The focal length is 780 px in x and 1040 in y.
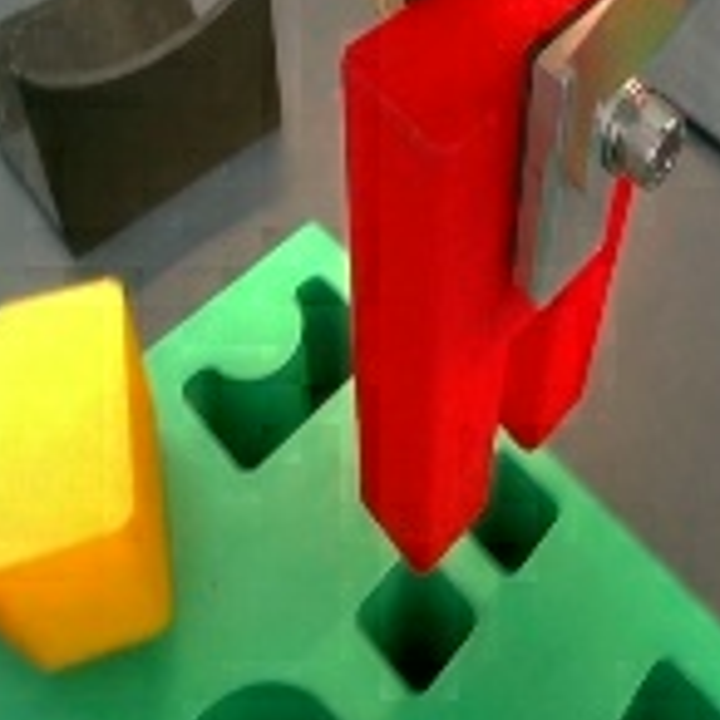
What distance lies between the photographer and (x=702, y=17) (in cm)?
40.1

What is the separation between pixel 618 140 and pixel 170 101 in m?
0.29

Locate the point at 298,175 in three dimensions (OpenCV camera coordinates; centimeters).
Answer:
(-3.0, -7.0, 39.7)

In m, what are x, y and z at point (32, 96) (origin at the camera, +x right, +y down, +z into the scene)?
(-0.131, -0.080, 0.325)

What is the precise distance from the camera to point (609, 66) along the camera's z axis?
108mm

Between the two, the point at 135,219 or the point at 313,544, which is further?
the point at 135,219

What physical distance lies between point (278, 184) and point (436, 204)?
28.5 centimetres

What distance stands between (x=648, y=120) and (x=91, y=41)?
381 mm

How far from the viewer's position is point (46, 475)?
19.0 centimetres

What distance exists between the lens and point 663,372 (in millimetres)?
324

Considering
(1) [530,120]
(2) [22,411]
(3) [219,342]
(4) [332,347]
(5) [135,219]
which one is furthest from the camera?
(5) [135,219]

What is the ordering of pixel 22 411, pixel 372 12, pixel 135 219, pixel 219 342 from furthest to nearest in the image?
pixel 372 12, pixel 135 219, pixel 219 342, pixel 22 411

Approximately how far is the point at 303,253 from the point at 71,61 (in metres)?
0.20

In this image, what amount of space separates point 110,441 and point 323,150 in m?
0.24

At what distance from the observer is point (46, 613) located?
0.19 m

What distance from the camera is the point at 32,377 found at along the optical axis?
205 millimetres

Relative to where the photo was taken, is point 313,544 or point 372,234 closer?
point 372,234

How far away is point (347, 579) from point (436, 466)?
7.8cm

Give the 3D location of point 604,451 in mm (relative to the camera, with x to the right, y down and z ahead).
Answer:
(99, 28, 305)

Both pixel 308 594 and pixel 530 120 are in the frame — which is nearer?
pixel 530 120

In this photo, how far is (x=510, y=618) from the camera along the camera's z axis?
0.722 ft

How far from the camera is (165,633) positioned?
8.80 inches

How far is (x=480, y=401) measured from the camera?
157 millimetres
